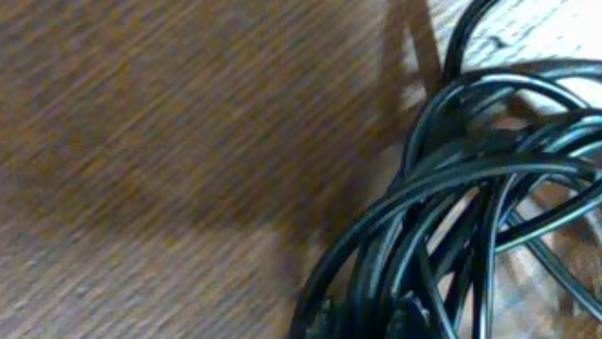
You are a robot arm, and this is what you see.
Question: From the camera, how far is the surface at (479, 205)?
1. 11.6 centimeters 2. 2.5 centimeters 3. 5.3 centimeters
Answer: 1. 11.6 centimeters

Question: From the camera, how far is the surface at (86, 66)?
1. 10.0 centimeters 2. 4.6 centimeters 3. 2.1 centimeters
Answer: 1. 10.0 centimeters

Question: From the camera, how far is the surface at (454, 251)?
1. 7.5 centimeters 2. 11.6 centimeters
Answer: 2. 11.6 centimeters

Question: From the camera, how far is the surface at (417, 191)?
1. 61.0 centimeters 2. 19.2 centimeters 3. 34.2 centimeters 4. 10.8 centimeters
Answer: 4. 10.8 centimeters

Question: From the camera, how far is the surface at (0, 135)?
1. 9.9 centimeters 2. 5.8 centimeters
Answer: 1. 9.9 centimeters

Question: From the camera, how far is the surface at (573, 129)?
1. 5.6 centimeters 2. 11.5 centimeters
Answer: 2. 11.5 centimeters

